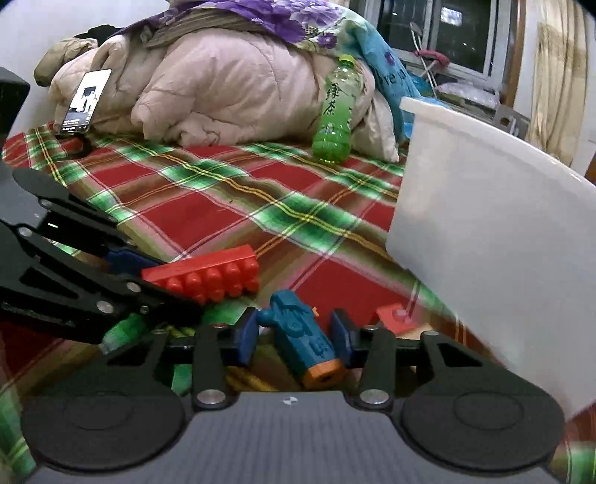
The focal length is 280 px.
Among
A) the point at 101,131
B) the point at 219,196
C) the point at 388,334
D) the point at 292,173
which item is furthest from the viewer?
the point at 101,131

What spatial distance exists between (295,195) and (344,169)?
15.6cm

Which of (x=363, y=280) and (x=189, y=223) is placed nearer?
(x=363, y=280)

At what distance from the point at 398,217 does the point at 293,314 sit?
14.2 centimetres

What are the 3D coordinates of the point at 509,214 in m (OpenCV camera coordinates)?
(0.128, -0.022, 0.129)

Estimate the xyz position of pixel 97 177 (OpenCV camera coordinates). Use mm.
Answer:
(-262, -98, 294)

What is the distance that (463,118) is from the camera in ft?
0.445

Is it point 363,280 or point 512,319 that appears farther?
point 363,280

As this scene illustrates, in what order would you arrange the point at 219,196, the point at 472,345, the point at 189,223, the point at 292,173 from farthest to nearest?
the point at 292,173 > the point at 219,196 > the point at 189,223 > the point at 472,345

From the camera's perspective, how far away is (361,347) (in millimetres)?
97

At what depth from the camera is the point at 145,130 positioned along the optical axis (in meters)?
0.415

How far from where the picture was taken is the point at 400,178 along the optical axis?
0.453 metres

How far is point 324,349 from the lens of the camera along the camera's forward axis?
11.4 centimetres

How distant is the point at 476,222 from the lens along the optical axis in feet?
0.506

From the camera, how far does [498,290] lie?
14.7cm

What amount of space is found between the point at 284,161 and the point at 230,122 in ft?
0.488

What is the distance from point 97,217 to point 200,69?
0.372 metres

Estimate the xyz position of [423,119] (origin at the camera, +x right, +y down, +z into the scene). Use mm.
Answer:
(93, -94, 169)

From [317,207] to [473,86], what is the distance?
7.604ft

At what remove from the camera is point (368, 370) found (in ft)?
0.223

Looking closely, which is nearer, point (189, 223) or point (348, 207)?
point (189, 223)

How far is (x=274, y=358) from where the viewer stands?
14.0cm

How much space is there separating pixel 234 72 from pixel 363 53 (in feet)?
0.913
